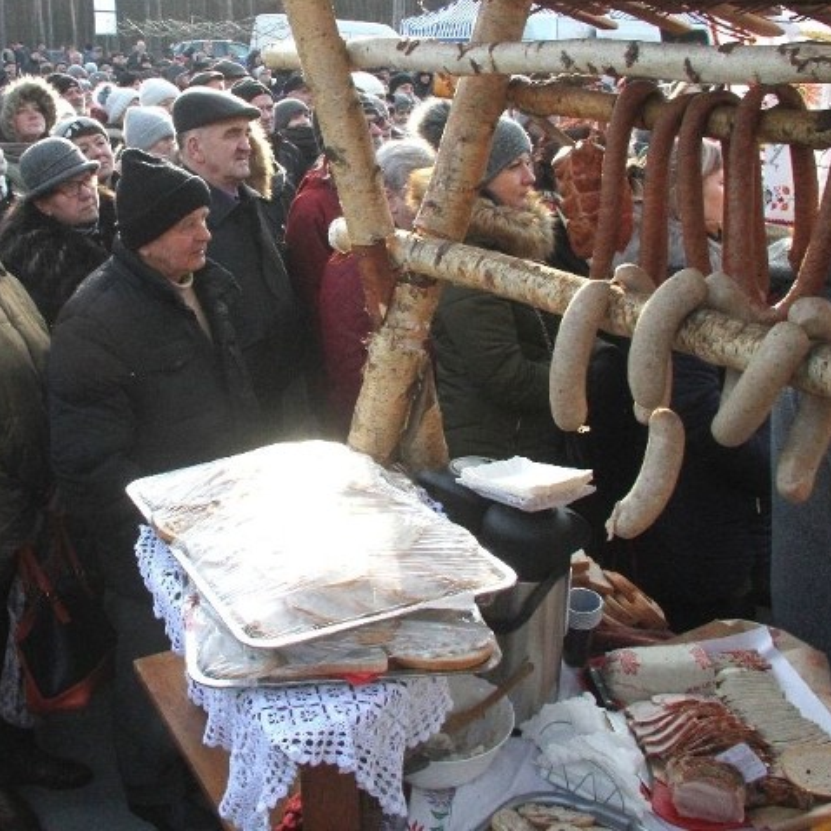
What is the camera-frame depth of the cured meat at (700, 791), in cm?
146.9
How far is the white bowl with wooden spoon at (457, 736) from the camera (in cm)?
156.5
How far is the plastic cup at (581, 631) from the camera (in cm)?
190.1
